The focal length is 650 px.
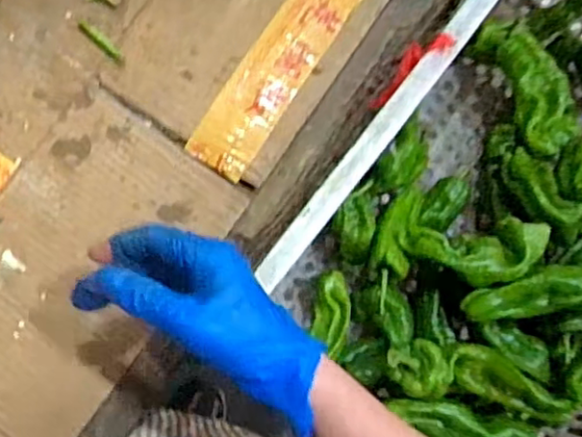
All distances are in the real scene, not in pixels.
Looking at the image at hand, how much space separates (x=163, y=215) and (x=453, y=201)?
40.2 cm

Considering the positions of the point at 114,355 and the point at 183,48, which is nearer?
the point at 114,355

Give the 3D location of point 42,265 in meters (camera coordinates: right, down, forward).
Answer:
(-0.183, 0.034, 0.458)

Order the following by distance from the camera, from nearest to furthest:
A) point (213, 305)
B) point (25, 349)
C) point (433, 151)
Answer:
1. point (213, 305)
2. point (25, 349)
3. point (433, 151)

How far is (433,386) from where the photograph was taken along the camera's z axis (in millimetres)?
654

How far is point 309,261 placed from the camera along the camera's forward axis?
0.759m

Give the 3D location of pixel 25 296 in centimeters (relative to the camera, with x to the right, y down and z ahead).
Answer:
(-19.4, 5.7, 45.1)

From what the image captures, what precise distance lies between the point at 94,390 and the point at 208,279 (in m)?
0.168

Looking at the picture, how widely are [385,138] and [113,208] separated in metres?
0.202

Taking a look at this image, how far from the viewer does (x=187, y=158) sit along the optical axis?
49.6 cm

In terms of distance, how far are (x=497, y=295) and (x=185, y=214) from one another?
1.194ft

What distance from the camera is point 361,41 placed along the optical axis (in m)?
0.543

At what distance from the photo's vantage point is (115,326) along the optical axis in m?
0.461

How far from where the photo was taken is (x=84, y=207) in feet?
1.556

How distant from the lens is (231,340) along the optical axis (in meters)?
0.335

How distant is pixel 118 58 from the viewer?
0.490 m

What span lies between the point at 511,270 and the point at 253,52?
1.166 ft

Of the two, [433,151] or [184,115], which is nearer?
[184,115]

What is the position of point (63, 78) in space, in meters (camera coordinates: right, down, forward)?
(-0.175, -0.107, 0.490)

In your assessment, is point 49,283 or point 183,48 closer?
point 49,283

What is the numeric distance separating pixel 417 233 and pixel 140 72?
339 mm

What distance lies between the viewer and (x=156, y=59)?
1.668 feet

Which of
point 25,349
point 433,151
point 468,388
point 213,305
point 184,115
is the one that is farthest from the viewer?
point 433,151
